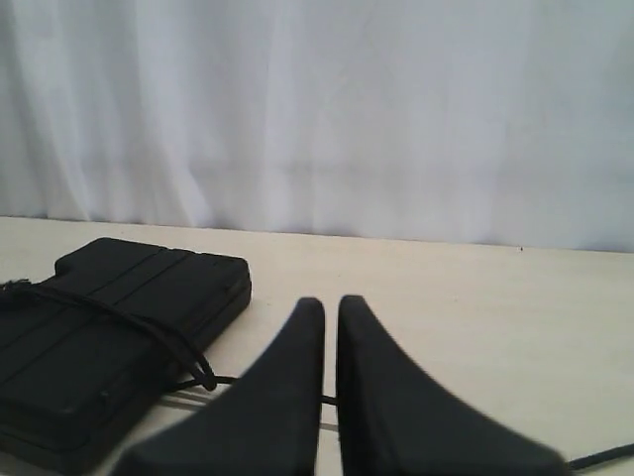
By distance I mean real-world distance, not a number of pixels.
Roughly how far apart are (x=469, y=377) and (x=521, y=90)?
0.38 metres

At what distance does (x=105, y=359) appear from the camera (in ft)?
1.27

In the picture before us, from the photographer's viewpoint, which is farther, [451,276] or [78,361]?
[451,276]

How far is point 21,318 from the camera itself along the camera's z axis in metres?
0.44

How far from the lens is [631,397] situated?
1.400 ft

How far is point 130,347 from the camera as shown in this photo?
0.40 m

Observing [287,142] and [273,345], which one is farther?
[287,142]

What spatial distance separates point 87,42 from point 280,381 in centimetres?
78.5

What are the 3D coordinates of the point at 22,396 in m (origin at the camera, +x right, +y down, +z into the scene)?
(-0.209, 0.127, 0.351)

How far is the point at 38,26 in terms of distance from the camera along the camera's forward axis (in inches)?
28.69

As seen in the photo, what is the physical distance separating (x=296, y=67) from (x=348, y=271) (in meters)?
0.29

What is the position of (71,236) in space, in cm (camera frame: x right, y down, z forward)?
(-39.3, 3.0, 79.3)

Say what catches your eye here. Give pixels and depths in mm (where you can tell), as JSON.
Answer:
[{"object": "cord", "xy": [149, 332]}, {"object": "case", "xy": [100, 347], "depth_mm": 402}]

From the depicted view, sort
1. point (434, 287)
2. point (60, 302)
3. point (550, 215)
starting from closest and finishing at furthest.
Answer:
point (60, 302) → point (434, 287) → point (550, 215)

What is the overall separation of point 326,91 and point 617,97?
370mm

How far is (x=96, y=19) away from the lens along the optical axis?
711 mm

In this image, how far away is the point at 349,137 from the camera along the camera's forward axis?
2.325 feet

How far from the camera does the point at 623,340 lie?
0.51m
